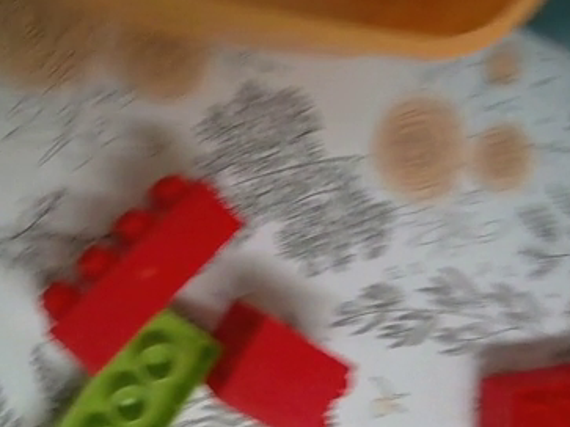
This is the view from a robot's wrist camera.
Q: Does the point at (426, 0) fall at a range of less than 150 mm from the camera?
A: nope
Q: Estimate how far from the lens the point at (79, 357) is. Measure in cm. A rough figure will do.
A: 17 cm
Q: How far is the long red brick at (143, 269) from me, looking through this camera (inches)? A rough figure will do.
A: 7 in
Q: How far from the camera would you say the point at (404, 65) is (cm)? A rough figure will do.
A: 24 cm
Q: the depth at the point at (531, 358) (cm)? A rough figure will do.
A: 27 cm
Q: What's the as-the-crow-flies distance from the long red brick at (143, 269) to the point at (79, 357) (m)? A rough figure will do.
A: 0.03 m
